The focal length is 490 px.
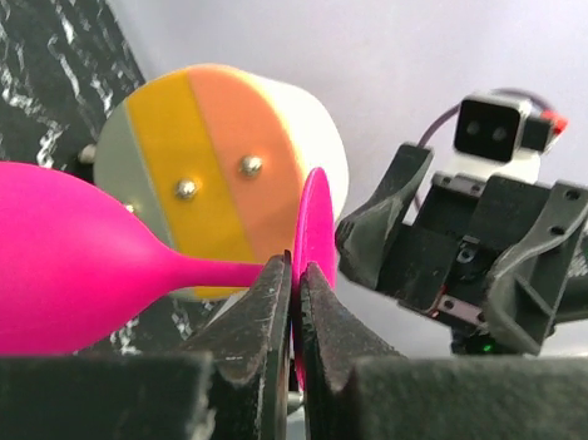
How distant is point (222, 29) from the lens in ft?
2.297

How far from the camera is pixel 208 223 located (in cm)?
48.5

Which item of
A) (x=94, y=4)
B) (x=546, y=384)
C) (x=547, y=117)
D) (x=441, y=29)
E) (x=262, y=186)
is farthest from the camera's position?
(x=94, y=4)

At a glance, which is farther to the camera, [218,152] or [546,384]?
[218,152]

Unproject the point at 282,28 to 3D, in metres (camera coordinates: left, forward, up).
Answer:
(0.016, 0.675, 0.267)

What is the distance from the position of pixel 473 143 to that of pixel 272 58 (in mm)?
429

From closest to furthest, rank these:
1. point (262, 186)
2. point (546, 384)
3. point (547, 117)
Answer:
1. point (546, 384)
2. point (547, 117)
3. point (262, 186)

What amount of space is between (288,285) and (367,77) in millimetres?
589

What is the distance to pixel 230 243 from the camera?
0.483m

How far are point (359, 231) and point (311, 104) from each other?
328 mm

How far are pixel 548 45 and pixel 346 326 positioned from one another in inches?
24.27

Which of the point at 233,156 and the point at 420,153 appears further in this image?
the point at 233,156

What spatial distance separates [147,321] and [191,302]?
9.0cm

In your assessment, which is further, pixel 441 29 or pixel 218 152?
pixel 441 29

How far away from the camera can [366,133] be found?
694mm

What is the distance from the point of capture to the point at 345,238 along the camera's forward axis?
0.800ft

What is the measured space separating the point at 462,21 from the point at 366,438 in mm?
658

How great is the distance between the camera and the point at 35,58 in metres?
0.534

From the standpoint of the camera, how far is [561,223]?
0.262m

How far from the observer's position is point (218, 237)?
48.5cm

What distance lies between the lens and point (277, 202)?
18.13 inches

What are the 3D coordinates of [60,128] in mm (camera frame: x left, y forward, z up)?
(257, 539, 101)

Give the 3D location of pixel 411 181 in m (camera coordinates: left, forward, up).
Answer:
(-0.073, 0.302, 0.024)
